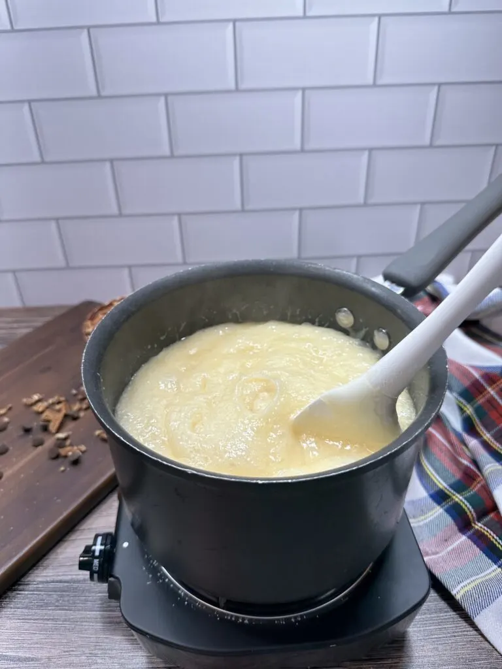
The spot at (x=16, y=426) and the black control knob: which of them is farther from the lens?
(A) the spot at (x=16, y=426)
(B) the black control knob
A

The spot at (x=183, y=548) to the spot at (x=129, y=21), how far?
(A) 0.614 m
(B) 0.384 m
B

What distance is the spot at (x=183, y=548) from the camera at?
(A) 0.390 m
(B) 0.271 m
A

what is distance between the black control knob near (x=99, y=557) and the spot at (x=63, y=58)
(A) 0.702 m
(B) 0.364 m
B

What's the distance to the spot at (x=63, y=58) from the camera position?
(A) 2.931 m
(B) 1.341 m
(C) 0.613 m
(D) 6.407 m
C

